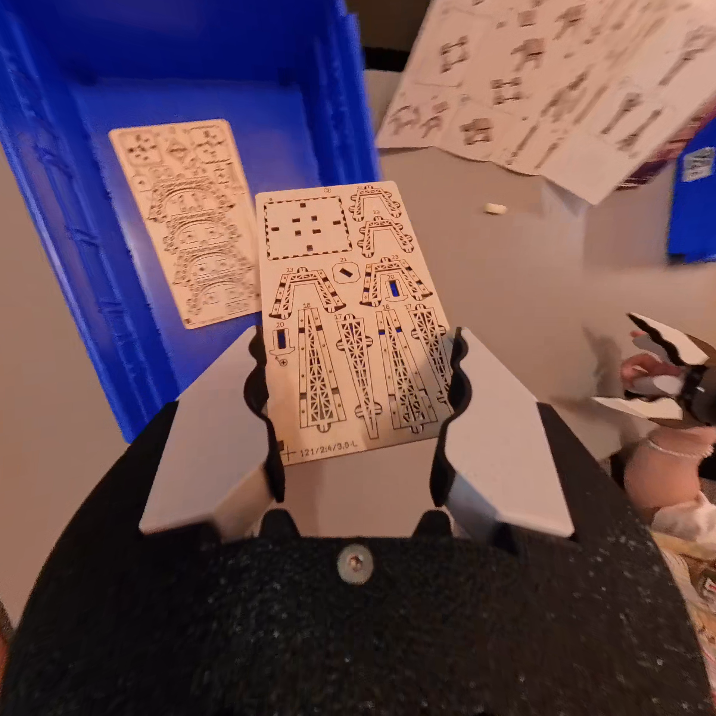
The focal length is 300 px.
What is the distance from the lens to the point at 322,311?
0.500 ft

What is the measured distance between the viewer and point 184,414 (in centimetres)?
8.4

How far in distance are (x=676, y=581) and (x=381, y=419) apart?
2.101ft

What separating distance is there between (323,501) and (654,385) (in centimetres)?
47.6

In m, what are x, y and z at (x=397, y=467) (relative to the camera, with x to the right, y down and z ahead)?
(0.052, 0.142, 0.392)

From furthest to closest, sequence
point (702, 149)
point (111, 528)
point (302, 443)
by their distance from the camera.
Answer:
point (702, 149) > point (302, 443) > point (111, 528)

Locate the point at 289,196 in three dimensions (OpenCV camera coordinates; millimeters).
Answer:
(-43, -102, 189)

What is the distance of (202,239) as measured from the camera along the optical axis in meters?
0.275

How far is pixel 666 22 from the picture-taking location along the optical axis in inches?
11.26

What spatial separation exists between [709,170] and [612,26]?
0.362 metres

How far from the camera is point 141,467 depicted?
70mm

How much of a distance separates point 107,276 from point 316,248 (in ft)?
0.536

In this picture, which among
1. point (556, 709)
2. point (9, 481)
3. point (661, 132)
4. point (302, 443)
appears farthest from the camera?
point (661, 132)

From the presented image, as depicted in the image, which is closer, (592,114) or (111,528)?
(111,528)

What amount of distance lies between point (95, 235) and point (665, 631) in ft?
1.031

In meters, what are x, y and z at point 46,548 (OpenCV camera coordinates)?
(-0.280, 0.171, 0.271)

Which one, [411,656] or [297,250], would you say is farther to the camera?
[297,250]

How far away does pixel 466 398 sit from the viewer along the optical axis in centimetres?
9.2

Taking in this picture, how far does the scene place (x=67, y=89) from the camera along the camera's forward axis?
8.91 inches

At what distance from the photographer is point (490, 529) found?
0.063 m

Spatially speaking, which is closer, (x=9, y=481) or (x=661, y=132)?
(x=9, y=481)

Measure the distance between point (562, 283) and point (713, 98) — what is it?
10.09 inches

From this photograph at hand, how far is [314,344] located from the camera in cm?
14.4
